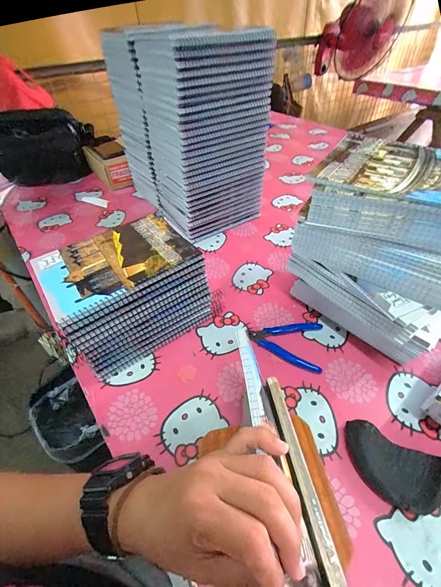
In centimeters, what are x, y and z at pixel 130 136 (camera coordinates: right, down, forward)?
(-21.6, -37.9, 67.8)

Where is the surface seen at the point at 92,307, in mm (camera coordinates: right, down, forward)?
(-149, 17, 330)

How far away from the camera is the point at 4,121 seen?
2.965ft

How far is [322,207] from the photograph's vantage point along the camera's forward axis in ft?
1.09

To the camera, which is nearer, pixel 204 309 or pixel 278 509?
pixel 278 509

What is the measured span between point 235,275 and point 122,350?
254 millimetres

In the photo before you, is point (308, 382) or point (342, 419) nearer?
point (342, 419)

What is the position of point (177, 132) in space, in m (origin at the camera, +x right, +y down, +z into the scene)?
(-0.073, -0.276, 0.481)

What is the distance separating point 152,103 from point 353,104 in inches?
84.51

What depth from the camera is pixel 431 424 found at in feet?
1.16

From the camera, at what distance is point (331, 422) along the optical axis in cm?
35.8

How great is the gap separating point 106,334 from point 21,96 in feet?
3.78

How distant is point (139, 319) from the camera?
0.39 metres

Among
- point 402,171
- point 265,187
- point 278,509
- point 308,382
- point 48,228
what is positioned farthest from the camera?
point 265,187

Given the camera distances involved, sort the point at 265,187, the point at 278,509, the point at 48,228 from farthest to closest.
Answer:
the point at 265,187, the point at 48,228, the point at 278,509

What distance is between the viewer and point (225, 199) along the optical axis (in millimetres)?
616

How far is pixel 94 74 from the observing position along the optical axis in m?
1.13

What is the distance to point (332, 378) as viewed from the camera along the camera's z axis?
0.40 meters

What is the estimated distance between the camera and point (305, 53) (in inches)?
64.00

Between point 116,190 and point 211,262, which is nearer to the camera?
point 211,262

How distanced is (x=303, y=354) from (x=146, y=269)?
0.26 m

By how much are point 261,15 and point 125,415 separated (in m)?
2.11

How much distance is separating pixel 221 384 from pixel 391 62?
8.889 ft
